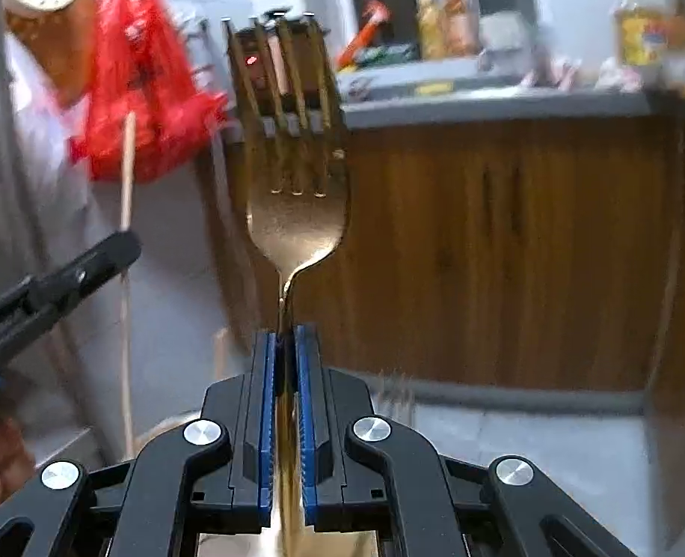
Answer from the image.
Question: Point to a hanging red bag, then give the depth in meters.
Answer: (138, 93), 0.875 m

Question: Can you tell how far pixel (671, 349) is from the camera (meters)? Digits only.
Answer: 0.810

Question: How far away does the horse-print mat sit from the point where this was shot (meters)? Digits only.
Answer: No horse-print mat in this image

